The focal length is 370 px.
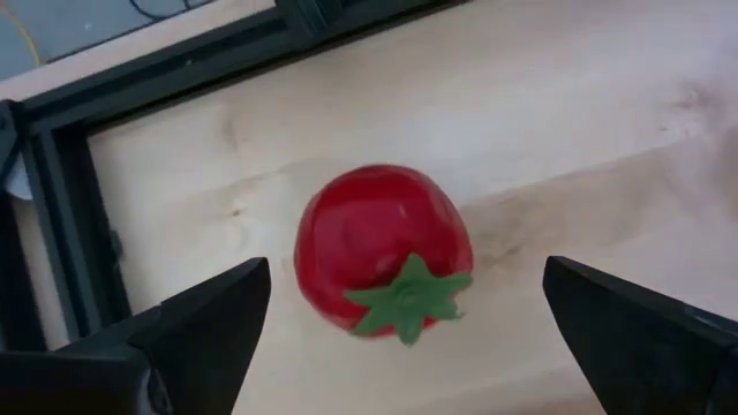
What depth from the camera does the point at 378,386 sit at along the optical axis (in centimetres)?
18.8

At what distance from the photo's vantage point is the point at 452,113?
0.601 feet

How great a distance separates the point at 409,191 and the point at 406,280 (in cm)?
3.0

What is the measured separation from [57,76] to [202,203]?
0.103m

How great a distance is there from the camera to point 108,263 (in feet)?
0.661

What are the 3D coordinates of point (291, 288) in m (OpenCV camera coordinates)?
(-0.042, 0.040, 0.194)

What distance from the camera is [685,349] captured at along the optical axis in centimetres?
6.4

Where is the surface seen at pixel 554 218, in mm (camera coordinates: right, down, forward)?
(86, 3, 177)

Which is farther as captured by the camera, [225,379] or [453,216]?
[453,216]

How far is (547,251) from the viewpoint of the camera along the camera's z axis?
0.178 meters

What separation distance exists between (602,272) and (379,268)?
64 millimetres

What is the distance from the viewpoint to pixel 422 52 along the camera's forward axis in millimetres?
185

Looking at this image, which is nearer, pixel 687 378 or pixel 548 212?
pixel 687 378

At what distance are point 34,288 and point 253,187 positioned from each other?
0.442 ft

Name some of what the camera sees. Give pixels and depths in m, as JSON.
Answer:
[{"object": "red toy tomato", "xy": [381, 259], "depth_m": 0.124}, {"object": "black frame rail", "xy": [69, 208], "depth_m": 0.190}]

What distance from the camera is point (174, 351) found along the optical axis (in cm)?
6.5

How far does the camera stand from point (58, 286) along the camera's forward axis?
0.188 metres

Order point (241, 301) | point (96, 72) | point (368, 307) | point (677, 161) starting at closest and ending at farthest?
point (241, 301) → point (368, 307) → point (677, 161) → point (96, 72)
